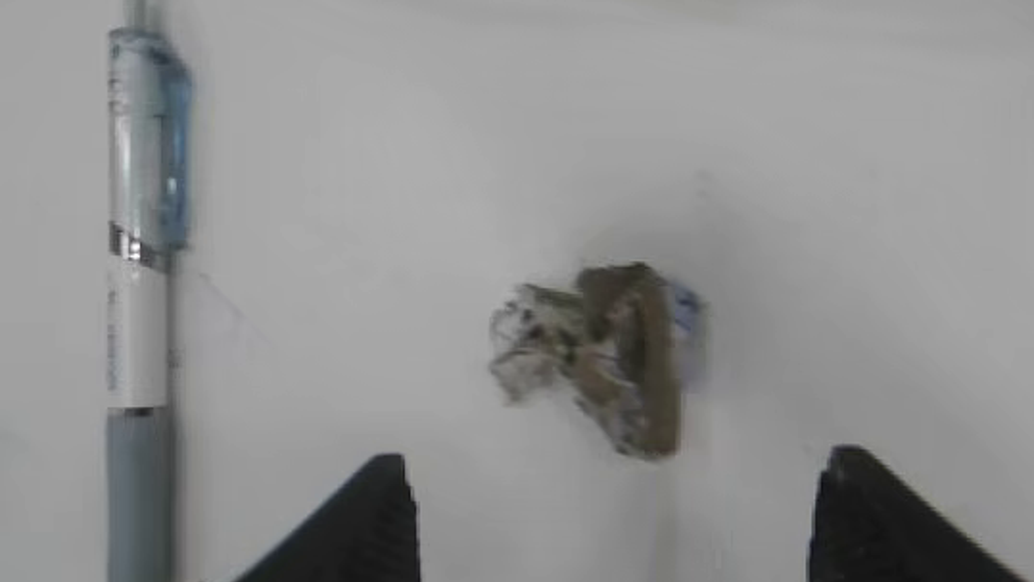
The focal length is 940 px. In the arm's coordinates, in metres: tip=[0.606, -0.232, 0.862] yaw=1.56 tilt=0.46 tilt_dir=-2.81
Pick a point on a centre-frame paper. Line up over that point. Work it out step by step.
Centre-frame paper: pixel (611, 352)
Where the gripper would land: (649, 419)
Gap right in the image ≈ -0.006 m
Gap up in the image ≈ 0.012 m
Image right, in the arm's axes = (cos(yaw), sin(yaw)) = (cos(1.56), sin(1.56)) = (0.011, 1.000)
Image up, in the arm's axes = (-sin(yaw), cos(yaw)) = (-1.000, 0.011)
Move = gap right × image right + gap up × image up = -0.006 × (0.011, 1.000) + 0.012 × (-1.000, 0.011) = (-0.012, -0.006) m
Target = tip + move = (0.606, -0.232) + (-0.012, -0.006) = (0.594, -0.238) m
Distance to move = √((-0.012)² + (-0.006)²) = 0.013 m
Lined up before moving (within 0.02 m)? 0.013 < 0.02, so yes
